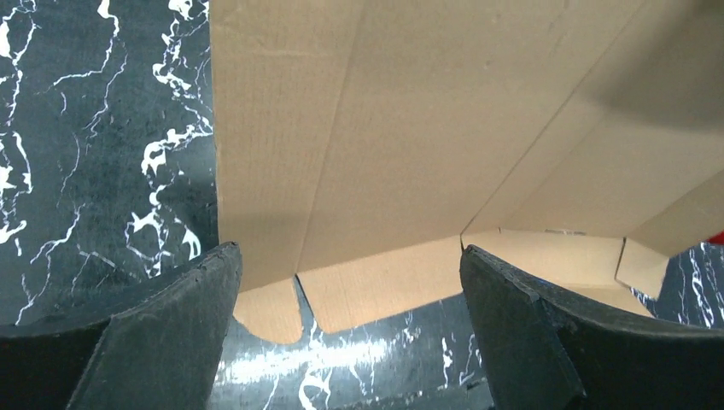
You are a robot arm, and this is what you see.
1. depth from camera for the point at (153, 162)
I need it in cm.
That's 28.5 centimeters.
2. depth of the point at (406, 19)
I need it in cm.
Depth: 16.0 centimeters.
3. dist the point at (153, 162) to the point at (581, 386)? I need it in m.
~0.302 meters
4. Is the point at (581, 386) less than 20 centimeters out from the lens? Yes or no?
yes
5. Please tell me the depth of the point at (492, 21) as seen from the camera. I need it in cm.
Looks like 18.0 centimeters.
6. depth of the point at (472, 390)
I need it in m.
That's 0.367 meters.
